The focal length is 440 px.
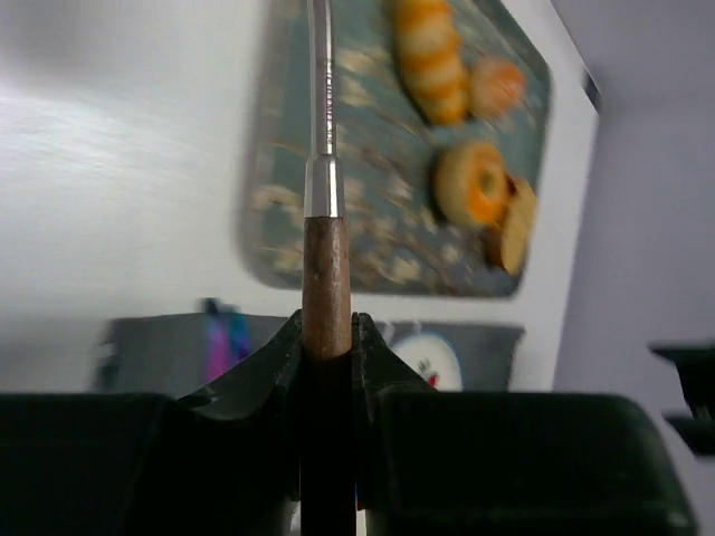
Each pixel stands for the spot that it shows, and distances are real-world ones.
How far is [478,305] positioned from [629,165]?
53.8cm

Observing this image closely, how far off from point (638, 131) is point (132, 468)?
3.335ft

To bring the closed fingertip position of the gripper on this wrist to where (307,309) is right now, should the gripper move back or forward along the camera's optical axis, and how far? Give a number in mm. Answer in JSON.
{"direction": "back", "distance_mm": 42}

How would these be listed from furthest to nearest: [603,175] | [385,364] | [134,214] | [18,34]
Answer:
[603,175] → [134,214] → [18,34] → [385,364]

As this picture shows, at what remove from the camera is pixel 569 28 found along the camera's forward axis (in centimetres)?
63.7

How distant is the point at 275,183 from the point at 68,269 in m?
0.130

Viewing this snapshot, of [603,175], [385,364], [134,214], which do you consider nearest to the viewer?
[385,364]

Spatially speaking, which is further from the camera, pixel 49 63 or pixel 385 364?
pixel 49 63

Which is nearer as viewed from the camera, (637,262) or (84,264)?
(84,264)

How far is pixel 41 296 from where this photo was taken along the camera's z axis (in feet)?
0.663

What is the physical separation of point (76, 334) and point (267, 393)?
0.596ft

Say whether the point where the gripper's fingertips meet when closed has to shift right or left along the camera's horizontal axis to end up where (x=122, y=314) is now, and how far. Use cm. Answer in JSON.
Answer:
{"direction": "left", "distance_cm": 11.4}

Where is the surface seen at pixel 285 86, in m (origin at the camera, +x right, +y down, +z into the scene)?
(-0.041, -0.121, 0.284)

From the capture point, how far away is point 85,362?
0.714 feet

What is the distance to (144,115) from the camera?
22.5cm

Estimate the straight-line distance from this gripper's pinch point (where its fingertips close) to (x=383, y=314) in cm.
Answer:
25.3

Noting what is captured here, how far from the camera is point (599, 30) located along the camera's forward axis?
0.633 metres

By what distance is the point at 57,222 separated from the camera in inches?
7.99

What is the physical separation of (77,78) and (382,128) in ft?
0.724

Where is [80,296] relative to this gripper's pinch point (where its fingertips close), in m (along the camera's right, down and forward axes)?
(-0.127, -0.005, 0.065)

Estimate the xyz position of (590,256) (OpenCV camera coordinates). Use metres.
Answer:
(0.479, -0.032, 0.864)

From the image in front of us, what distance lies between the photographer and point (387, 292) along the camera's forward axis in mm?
395

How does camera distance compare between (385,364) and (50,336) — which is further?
(50,336)

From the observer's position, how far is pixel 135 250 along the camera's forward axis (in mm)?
231

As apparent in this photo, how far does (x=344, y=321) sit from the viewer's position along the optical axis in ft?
0.355

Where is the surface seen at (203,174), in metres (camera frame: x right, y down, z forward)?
(-0.084, -0.057, 0.254)

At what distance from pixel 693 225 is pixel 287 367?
91.7cm
